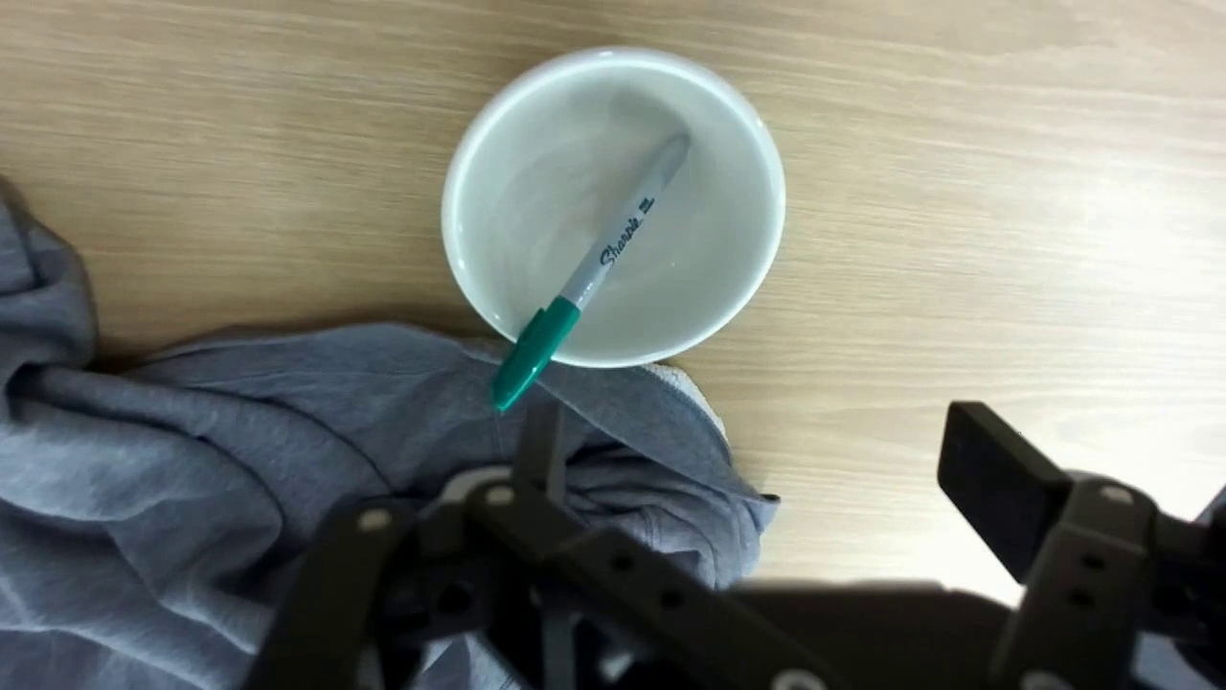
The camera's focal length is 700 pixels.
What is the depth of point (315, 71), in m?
0.28
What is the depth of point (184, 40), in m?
0.27
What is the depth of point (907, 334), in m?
0.39
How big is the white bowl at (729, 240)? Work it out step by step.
Physical span ≈ 13.0 cm
Edge pixels: (449, 266), (776, 149)
Span in the image = √((776 − 449)² + (266 − 149)²) = 347 px
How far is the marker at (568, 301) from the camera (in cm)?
29.1
